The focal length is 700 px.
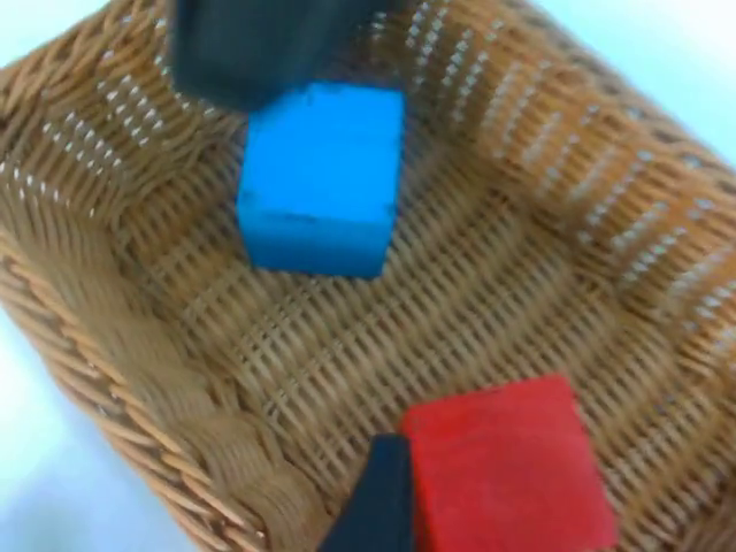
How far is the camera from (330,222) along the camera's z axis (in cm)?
22.3

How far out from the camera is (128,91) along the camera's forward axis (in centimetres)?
25.6

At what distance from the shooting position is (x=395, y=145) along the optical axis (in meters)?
0.229

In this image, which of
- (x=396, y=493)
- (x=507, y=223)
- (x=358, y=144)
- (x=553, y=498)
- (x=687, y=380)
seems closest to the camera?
(x=396, y=493)

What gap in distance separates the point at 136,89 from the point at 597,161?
0.167m

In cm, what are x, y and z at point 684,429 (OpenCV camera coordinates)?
(11.1, 5.0, 25.2)

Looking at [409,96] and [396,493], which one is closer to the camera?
[396,493]

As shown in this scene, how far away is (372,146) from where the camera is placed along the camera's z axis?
22.9cm

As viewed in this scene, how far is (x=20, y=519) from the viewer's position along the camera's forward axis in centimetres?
24.9

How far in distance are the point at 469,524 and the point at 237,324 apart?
116mm

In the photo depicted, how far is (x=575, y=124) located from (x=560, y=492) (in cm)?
12.7

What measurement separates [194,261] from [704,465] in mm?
198

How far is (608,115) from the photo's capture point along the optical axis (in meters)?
0.238

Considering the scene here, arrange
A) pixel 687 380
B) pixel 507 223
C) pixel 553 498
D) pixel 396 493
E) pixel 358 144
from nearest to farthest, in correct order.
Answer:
pixel 396 493 → pixel 553 498 → pixel 358 144 → pixel 687 380 → pixel 507 223

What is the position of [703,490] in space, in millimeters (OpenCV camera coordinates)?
(114, 69, 245)

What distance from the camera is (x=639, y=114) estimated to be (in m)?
0.235

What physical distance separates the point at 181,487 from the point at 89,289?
0.078 metres

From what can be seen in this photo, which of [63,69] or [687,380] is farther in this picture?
[687,380]

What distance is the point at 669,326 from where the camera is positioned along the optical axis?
10.26 inches

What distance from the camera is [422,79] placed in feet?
0.950

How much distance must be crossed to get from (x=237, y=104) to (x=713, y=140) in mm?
236

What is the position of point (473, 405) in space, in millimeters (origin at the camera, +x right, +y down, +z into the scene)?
(29, 34, 203)

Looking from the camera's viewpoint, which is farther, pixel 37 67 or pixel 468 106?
pixel 468 106
